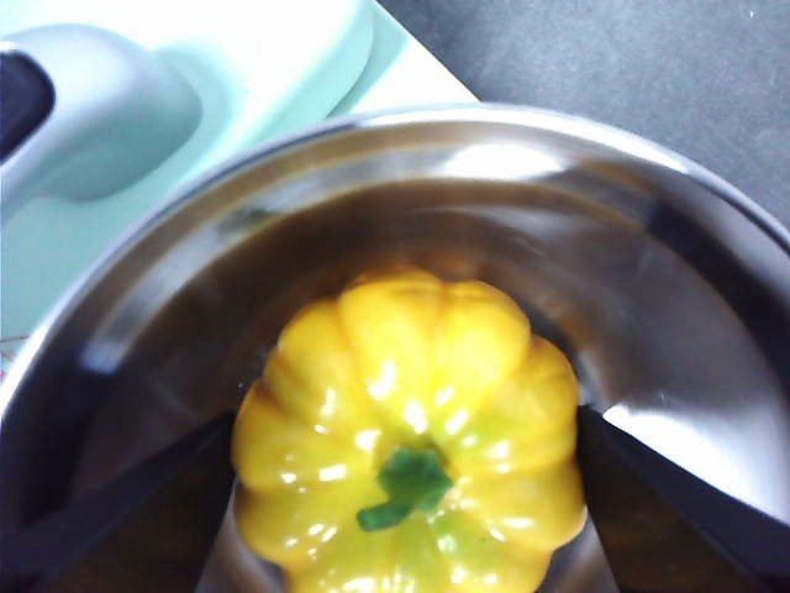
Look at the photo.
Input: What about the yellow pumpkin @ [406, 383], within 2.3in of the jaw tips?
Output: yes
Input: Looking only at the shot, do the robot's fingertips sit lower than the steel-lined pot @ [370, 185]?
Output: yes
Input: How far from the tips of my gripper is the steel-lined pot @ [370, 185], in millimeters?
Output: 55
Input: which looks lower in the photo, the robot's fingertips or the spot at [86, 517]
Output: the spot at [86, 517]
